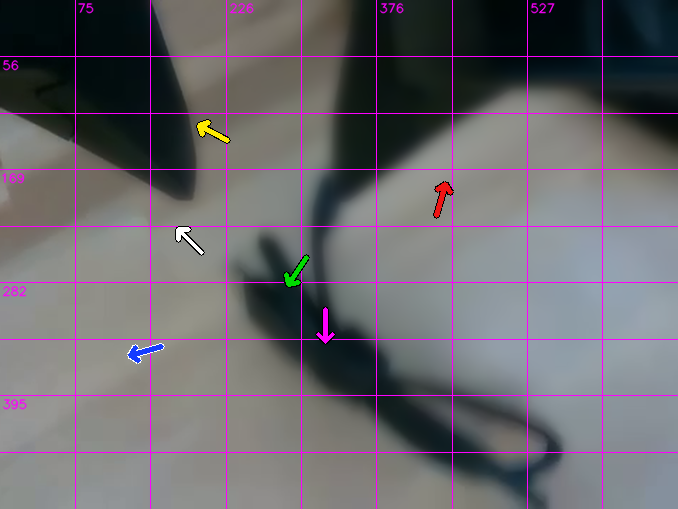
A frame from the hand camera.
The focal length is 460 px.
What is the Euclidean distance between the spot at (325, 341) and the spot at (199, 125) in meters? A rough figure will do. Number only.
0.13
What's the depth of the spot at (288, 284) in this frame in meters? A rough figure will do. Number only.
0.13
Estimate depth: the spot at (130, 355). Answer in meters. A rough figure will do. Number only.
0.15
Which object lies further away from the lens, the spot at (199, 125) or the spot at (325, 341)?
spot at (199, 125)
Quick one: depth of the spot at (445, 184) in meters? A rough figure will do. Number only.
0.17
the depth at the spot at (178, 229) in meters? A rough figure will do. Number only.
0.17
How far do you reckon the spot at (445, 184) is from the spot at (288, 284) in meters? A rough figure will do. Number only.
0.08
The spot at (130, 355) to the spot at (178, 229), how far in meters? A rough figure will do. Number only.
0.05
